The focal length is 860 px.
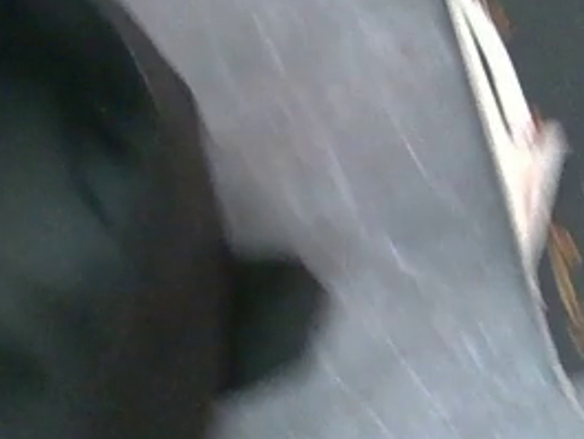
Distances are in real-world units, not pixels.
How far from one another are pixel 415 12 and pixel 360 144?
49mm

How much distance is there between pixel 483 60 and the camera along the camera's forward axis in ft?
0.861

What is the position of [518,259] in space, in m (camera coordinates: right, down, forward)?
(0.067, 0.012, 0.257)

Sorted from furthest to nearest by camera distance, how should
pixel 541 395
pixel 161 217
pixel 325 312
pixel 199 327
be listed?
pixel 325 312
pixel 541 395
pixel 199 327
pixel 161 217

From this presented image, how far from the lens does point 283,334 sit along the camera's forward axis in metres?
0.261

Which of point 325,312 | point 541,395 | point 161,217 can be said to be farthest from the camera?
point 325,312

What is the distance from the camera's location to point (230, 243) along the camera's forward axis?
0.914 ft

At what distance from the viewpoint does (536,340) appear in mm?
249

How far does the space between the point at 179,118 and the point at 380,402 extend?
0.113 metres

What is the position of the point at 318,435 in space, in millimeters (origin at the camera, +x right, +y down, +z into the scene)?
(8, 64, 253)

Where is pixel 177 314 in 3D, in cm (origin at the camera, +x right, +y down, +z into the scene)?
(-2.7, 2.3, 20.3)

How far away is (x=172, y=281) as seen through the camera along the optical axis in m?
0.194

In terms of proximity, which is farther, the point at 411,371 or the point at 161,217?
the point at 411,371

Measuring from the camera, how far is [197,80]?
0.301 metres

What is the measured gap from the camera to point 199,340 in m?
0.222

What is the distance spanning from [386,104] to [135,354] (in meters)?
0.131

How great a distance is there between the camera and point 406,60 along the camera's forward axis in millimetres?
286

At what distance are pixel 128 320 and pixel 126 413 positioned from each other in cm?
2.8

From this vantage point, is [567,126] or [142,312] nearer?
[142,312]

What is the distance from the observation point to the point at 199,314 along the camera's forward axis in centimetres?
21.7

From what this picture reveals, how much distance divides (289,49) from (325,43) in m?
0.012

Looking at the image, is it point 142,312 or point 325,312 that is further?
point 325,312

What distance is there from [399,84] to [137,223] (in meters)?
0.134
